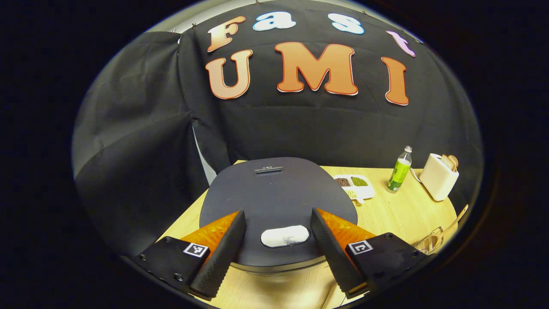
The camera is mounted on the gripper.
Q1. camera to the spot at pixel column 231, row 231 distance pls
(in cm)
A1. 9.8

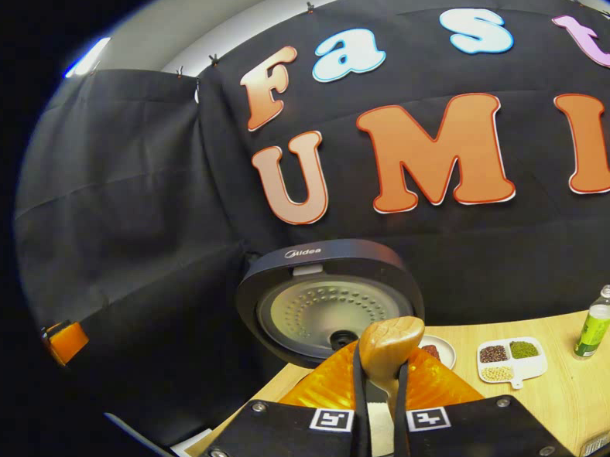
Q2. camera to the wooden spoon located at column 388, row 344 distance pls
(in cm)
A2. 10.0

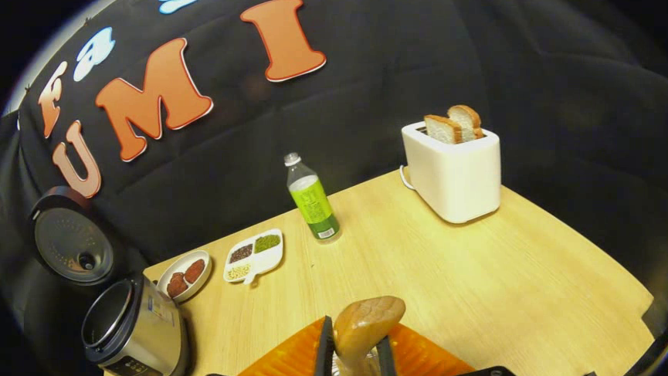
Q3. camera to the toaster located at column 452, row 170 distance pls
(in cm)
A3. 33.6

